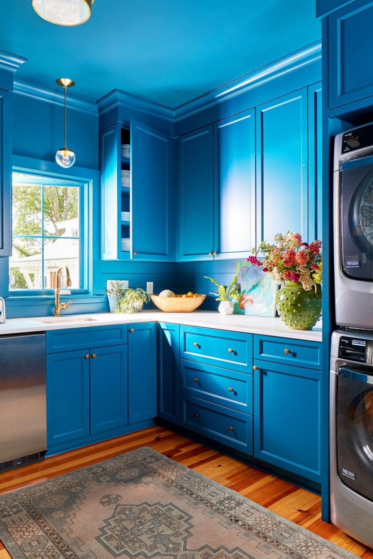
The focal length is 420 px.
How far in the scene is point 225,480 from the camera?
2.39 m

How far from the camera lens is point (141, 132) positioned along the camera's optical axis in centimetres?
342

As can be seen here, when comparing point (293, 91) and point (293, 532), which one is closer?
point (293, 532)

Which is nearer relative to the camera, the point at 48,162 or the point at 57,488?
the point at 57,488

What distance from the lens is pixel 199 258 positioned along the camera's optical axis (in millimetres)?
3489

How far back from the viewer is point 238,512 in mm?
2049

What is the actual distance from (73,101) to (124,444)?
2682mm

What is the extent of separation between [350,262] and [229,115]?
1.93 metres

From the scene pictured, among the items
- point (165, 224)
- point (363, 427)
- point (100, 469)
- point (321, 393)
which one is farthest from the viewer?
point (165, 224)

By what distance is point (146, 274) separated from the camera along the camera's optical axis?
3.85 meters

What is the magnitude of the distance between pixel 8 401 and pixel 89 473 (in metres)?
0.65

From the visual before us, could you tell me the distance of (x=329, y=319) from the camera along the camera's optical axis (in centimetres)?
190

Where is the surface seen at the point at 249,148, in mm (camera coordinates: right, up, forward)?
(465, 967, 3066)

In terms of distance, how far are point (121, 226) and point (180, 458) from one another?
1805mm

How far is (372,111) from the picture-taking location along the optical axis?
1810mm

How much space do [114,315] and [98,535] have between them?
1718mm

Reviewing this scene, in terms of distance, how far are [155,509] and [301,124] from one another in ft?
7.88

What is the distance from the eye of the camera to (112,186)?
3449 mm

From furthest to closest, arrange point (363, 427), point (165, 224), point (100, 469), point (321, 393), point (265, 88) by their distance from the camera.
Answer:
point (165, 224)
point (265, 88)
point (100, 469)
point (321, 393)
point (363, 427)

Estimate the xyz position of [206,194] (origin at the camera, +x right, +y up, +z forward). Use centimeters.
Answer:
(17, 70, 344)

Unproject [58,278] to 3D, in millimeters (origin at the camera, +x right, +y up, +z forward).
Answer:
(-992, 12, 3275)

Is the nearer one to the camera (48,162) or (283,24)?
(283,24)

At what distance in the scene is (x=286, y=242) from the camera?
2382 mm
